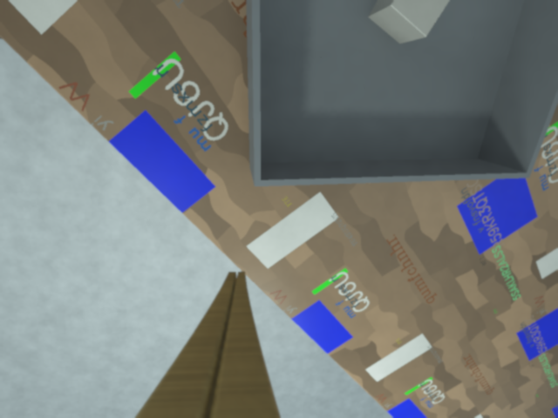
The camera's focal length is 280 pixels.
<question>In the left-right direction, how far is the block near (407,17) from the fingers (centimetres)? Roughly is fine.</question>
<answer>Maybe 12 centimetres to the right.</answer>
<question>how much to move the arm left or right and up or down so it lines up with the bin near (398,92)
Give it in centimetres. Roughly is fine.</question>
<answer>Just 14 centimetres to the right and 6 centimetres up.</answer>
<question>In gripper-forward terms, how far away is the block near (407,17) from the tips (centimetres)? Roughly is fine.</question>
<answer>Still 18 centimetres.</answer>
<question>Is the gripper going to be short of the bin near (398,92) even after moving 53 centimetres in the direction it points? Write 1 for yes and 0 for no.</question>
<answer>0</answer>
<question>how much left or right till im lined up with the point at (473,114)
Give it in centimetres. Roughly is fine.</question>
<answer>23 centimetres to the right or so.</answer>
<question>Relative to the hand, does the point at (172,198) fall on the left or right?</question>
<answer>left</answer>
